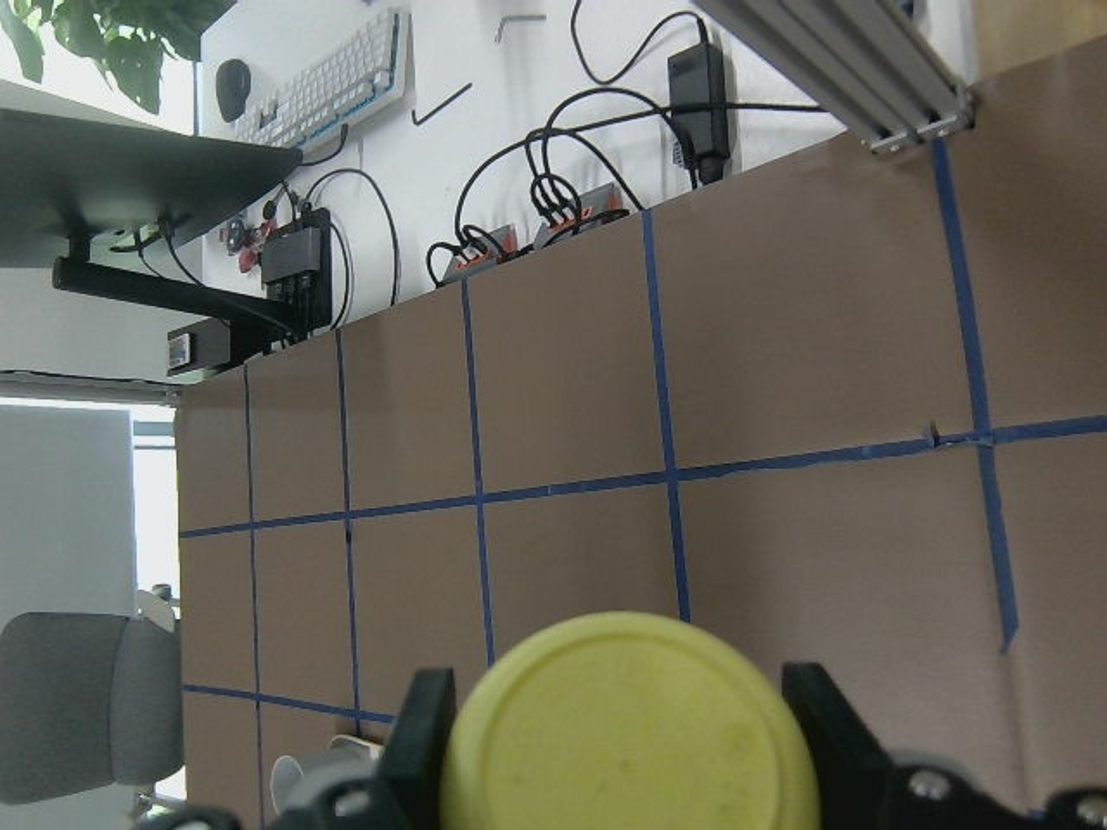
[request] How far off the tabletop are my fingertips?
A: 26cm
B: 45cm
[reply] B
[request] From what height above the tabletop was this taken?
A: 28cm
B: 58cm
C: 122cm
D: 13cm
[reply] B
